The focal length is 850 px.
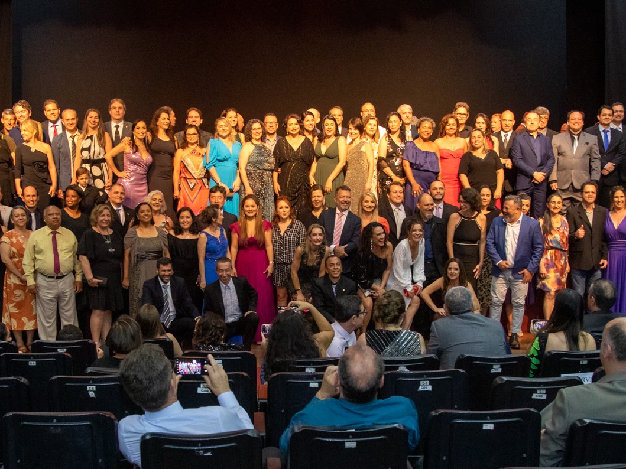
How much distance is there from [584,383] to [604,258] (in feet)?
13.2

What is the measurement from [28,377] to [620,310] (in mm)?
5493

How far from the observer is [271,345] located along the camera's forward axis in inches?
184

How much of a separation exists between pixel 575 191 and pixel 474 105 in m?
3.17

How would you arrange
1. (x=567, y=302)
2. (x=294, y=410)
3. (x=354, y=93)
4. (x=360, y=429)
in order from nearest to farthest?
(x=360, y=429)
(x=294, y=410)
(x=567, y=302)
(x=354, y=93)

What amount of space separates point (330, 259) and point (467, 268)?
1435mm

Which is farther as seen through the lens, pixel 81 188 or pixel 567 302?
pixel 81 188

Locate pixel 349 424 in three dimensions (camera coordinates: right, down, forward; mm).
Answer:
(134, 710, 3192)

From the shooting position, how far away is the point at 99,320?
7422 mm

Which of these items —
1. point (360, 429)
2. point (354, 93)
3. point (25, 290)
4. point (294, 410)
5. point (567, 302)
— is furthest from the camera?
point (354, 93)

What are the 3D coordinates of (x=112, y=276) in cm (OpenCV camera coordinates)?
(-173, 37, 729)

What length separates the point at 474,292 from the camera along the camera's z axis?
772 centimetres

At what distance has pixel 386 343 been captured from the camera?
487 cm

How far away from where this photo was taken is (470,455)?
330cm

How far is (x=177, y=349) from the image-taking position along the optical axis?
5.16 metres

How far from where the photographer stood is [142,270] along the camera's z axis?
720 centimetres

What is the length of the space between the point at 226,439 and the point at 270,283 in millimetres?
4791

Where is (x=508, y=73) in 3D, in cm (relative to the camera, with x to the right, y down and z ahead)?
(261, -216, 1154)

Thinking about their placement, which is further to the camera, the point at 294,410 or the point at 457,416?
the point at 294,410

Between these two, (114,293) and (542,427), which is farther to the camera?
(114,293)

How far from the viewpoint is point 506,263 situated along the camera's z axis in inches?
296

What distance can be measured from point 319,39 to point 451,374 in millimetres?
8150

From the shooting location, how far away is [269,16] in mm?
11337
